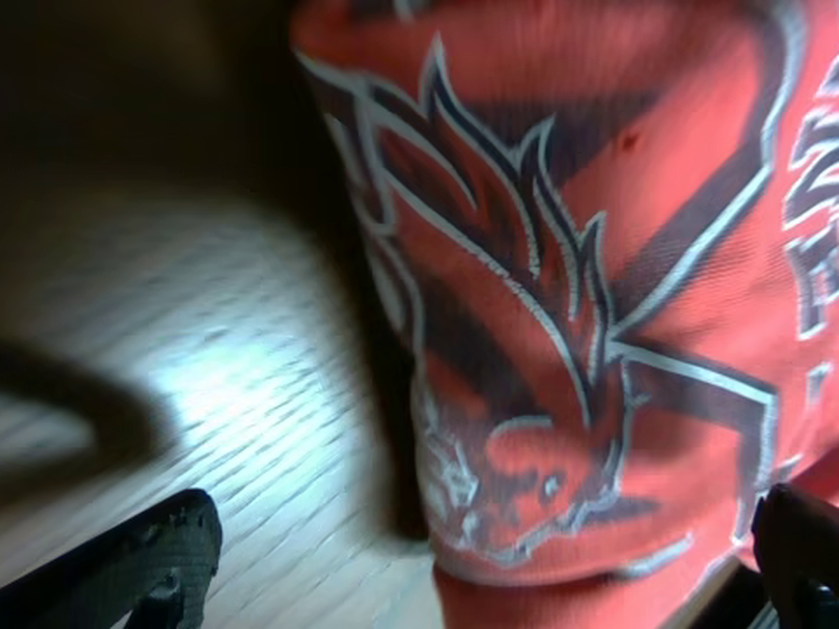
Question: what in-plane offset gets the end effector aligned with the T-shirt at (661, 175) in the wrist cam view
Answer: 1.0 inches right, 2.1 inches up.

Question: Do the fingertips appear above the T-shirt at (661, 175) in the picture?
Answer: No.

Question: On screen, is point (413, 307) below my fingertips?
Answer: No.

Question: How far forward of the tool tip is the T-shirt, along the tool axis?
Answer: 0.5 inches.

